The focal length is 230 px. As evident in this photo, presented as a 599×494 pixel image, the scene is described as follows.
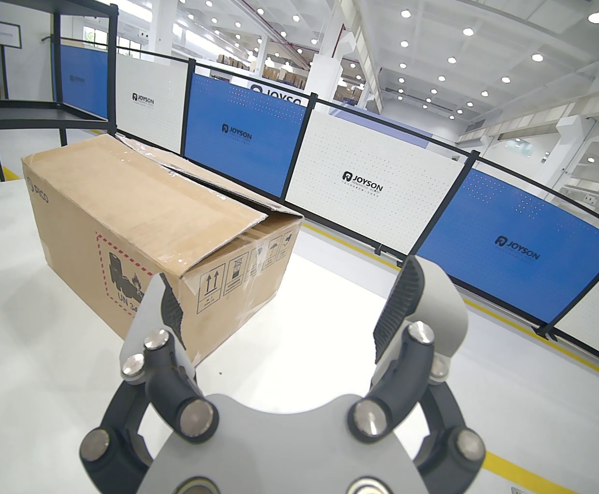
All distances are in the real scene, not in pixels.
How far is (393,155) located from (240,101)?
170.7 cm

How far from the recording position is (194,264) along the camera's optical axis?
192 mm

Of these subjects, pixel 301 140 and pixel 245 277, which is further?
pixel 301 140

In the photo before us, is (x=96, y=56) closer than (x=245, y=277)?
No

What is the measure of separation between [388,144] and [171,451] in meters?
2.519

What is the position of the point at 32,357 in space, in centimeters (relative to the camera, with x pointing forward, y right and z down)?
(22.8, -29.2, 12.1)

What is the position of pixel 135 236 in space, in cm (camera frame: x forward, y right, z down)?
(19.8, -14.4, -0.7)

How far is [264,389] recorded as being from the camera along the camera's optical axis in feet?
0.958

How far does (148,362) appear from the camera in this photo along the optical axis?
0.222 feet

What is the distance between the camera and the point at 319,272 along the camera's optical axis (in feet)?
1.805

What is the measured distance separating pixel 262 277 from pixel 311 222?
238.2 cm

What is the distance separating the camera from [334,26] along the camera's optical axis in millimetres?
4420

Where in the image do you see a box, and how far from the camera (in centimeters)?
(243, 283), 29.1 centimeters

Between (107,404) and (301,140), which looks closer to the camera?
(107,404)

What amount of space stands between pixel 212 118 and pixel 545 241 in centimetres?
354.0

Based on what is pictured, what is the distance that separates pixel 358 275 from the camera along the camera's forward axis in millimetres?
1977

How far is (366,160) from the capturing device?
2.324 m

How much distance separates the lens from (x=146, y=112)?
2.803 metres
